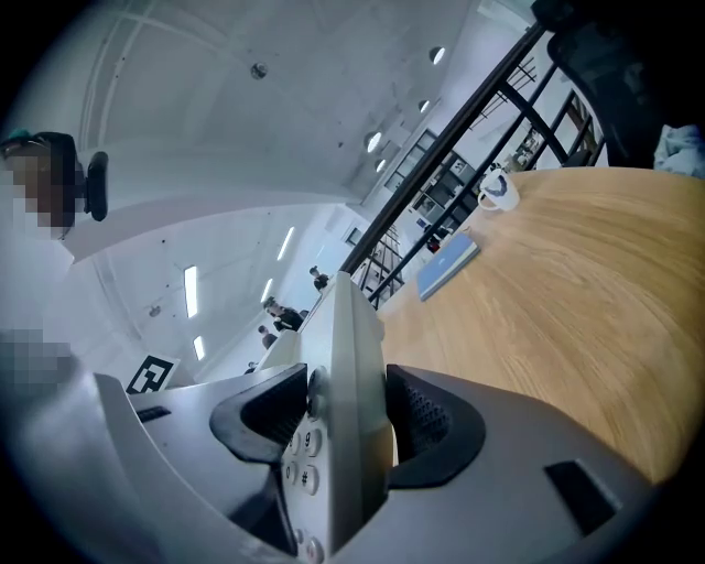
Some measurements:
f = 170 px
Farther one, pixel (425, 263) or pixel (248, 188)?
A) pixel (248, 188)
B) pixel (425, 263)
A

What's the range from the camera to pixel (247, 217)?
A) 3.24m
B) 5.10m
A

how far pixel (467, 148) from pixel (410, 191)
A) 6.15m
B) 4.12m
A

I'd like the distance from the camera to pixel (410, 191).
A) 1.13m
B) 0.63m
B

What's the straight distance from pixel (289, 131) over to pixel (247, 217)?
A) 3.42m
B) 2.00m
B

